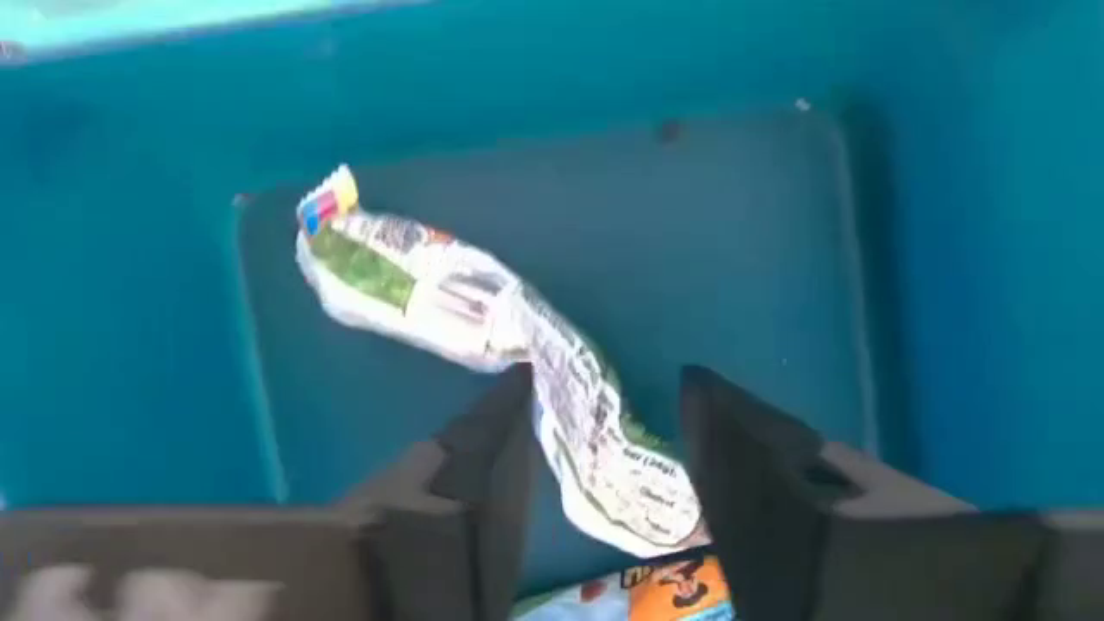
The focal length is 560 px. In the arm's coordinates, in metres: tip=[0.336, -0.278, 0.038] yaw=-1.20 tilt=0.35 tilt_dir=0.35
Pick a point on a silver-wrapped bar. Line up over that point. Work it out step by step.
Silver-wrapped bar: at (570, 383)
Going straight down, the gripper lands at: (598, 389)
Offset right in the image ≈ -0.006 m
Offset up in the image ≈ 0.001 m
Image right, in the arm's axes = (cos(yaw), sin(yaw)) = (cos(-1.20), sin(-1.20)) = (0.362, -0.932)
Image up, in the arm's axes = (-sin(yaw), cos(yaw)) = (0.932, 0.362)
Move = offset right × image right + offset up × image up = -0.006 × (0.362, -0.932) + 0.001 × (0.932, 0.362) = (-0.001, 0.006) m
New position = tip + move = (0.336, -0.278) + (-0.001, 0.006) = (0.335, -0.272) m
Length of the move = √((-0.001)² + 0.006²) = 0.006 m
Lined up before the move (within 0.02 m)? 0.006 < 0.02, so yes
